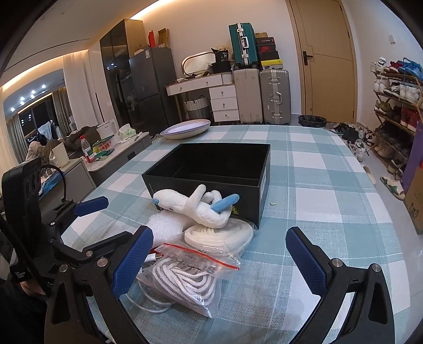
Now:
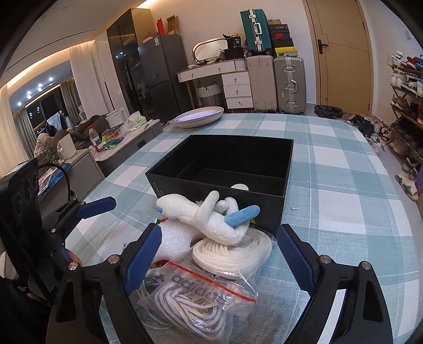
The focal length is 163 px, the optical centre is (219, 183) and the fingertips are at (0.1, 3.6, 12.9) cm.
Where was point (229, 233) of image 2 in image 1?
[214, 216]
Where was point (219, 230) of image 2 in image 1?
[206, 215]
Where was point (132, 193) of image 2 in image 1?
[126, 197]
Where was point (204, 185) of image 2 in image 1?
[194, 181]
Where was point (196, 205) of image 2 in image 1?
[186, 197]
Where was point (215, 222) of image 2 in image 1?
[203, 208]
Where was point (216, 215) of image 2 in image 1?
[203, 203]
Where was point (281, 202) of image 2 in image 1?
[257, 191]
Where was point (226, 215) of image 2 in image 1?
[212, 204]
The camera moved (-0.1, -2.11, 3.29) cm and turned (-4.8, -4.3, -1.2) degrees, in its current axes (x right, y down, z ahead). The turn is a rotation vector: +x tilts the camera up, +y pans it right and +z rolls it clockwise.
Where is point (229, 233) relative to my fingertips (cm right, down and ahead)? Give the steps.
In image 1: (214, 216)
Lens distortion: small
Without the rotation = (214, 216) rotated by (4.8, 4.3, 1.2) degrees = (226, 202)
Parallax in y = 202 - 233 = -31 px
Pixels from centre = 202 - 183 = 19 px
Depth = (focal length · move down - pixels from centre · move ahead) / parallax = (163 · (-2.11) - 19 · 3.29) / (-31) = (-343.93 - 62.51) / (-31) = -406.44 / (-31) = 13.1 cm
Right of the camera ≈ 0.8 cm
Down from the camera ≈ 4.2 cm
From the fingertips = (right, down, depth) - fingertips = (0.8, 4.2, 13.1) - (0.1, 3.6, 12.9) = (0.7, 0.6, 0.2) cm
Would closing now pinch that exact spot? yes
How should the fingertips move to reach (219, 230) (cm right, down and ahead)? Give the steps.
In image 1: (206, 215)
Lens distortion: small
Without the rotation = (206, 215) rotated by (4.8, 4.3, 1.2) degrees = (218, 201)
Parallax in y = 201 - 230 = -29 px
Pixels from centre = 201 - 183 = 18 px
Depth = (focal length · move down - pixels from centre · move ahead) / parallax = (163 · (-2.11) - 18 · 3.29) / (-29) = (-343.93 - 59.22) / (-29) = -403.15 / (-29) = 13.9 cm
Right of the camera ≈ 0.0 cm
Down from the camera ≈ 4.2 cm
From the fingertips = (right, down, depth) - fingertips = (0.0, 4.2, 13.9) - (0.1, 3.6, 12.9) = (-0.1, 0.6, 1.0) cm
Would closing now pinch that exact spot? maybe
